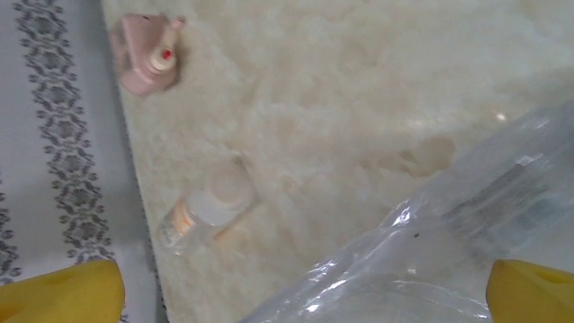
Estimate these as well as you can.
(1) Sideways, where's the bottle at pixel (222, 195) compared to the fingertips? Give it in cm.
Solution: left: 7.9
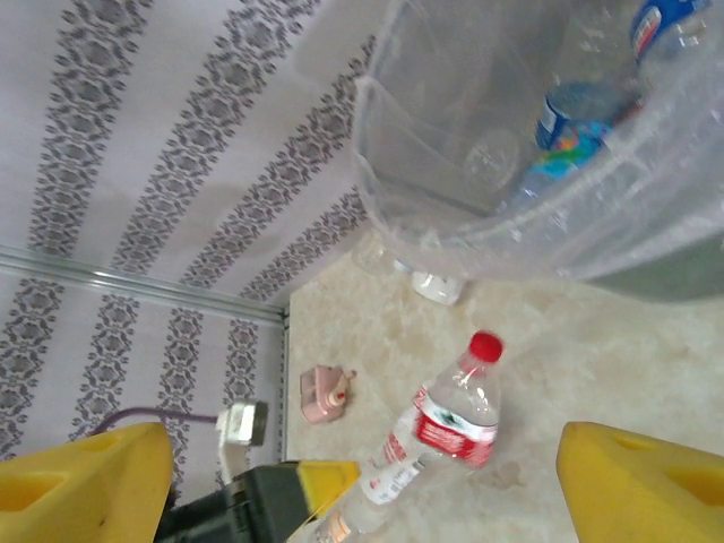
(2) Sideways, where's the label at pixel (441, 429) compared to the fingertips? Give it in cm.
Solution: right: 8.6
